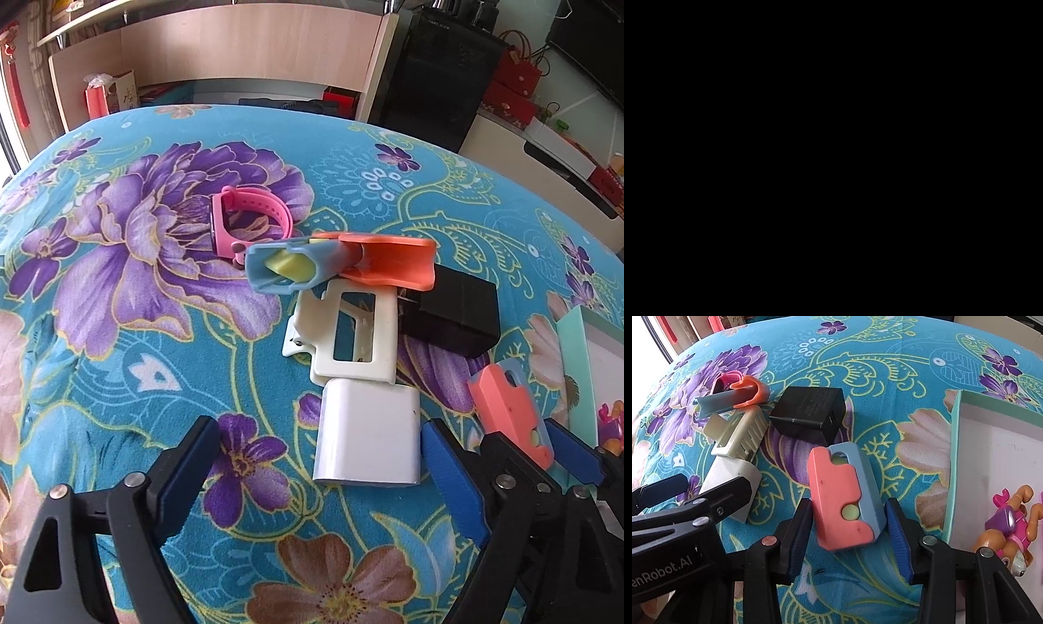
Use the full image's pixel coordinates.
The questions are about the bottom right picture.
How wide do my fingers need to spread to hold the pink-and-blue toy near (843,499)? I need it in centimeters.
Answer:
Somewhere near 4.0cm.
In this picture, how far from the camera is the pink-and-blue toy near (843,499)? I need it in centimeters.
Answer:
The depth is 11.1cm.
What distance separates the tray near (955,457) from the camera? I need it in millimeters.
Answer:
Roughly 106mm.
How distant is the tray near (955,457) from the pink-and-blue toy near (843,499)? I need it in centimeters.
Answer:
That's roughly 7.1cm.
